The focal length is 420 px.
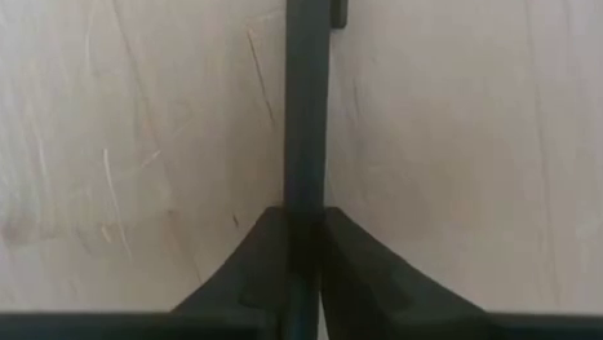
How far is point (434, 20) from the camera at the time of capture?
0.285 ft

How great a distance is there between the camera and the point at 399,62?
3.48 inches

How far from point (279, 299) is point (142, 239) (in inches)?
1.75

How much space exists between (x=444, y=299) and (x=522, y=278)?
0.177ft

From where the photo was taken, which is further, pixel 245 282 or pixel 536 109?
pixel 536 109

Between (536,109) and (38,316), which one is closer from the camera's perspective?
(38,316)

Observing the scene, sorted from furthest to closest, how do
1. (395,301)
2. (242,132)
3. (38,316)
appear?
(242,132) > (395,301) > (38,316)

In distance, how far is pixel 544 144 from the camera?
9.7 centimetres

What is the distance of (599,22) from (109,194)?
11.0cm

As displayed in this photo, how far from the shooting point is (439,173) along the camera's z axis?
0.314ft

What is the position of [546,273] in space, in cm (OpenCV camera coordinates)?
(5.9, 2.5, 10.6)

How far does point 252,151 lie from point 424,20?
1.74 inches

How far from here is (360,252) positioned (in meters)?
0.079

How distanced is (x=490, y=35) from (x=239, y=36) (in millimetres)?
51

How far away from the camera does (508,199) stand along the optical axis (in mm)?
99

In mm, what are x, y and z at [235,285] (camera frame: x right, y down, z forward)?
(-10, 18, 65)

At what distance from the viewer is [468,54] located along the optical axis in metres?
0.090

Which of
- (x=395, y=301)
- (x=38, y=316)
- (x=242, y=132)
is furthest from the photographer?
(x=242, y=132)

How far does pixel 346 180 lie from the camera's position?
94mm

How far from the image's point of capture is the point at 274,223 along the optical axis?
9.1cm

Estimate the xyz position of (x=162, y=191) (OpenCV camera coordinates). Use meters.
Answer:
(-0.031, 0.005, 0.090)

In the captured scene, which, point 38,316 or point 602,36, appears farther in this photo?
point 602,36

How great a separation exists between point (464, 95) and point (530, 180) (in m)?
0.026
